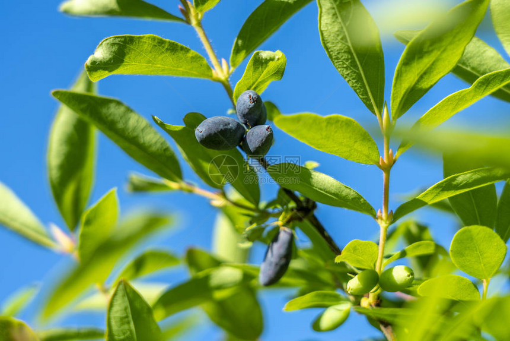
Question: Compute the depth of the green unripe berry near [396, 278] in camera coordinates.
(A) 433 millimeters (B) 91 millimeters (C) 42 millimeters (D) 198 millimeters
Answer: D

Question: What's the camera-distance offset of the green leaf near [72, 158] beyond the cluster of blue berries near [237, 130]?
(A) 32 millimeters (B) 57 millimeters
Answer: B

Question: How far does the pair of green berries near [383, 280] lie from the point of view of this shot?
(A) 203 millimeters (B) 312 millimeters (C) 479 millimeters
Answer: A

